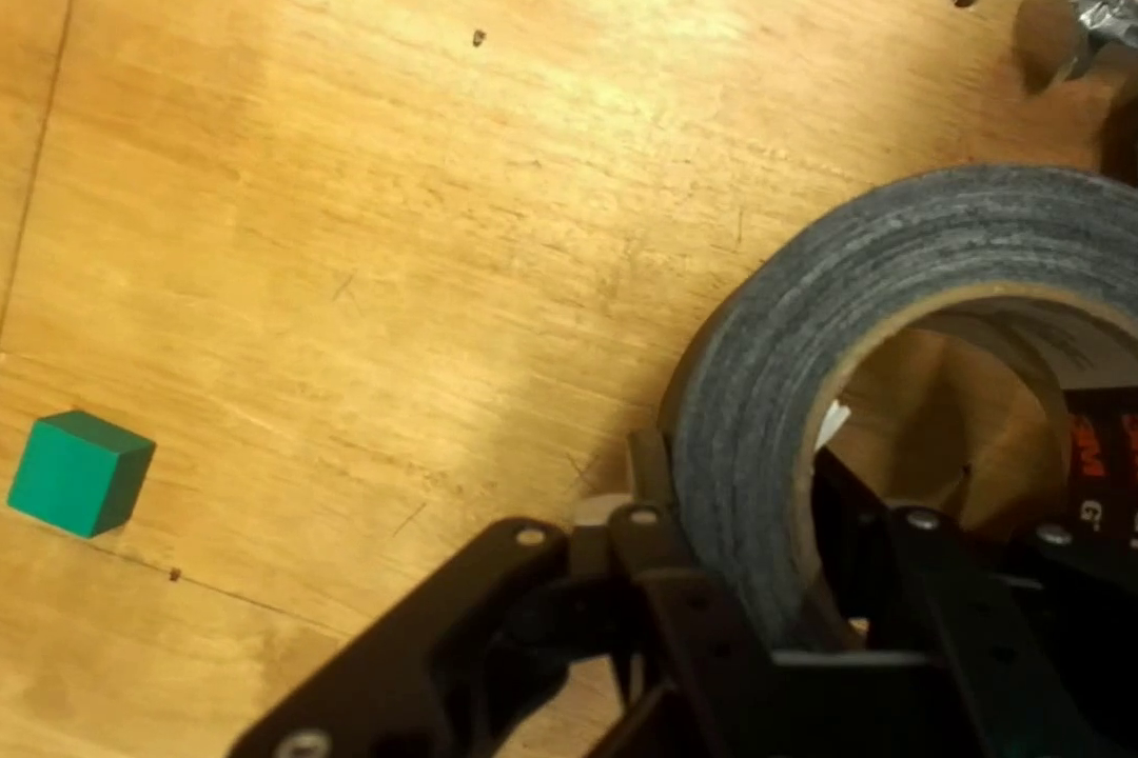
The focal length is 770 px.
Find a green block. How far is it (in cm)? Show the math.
Position in the image: (78, 474)
Endpoints: (60, 527), (101, 419)
Span in the image = √((101 − 60)² + (527 − 419)²) = 116 px
Actual span ≈ 3.9 cm
Distance from the camera = focal length × actual span / span in the image = 770 × 3.9 / 116 = 25.9 cm
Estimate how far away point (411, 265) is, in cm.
27.3
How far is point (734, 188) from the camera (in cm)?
26.8
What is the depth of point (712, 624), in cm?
9.4
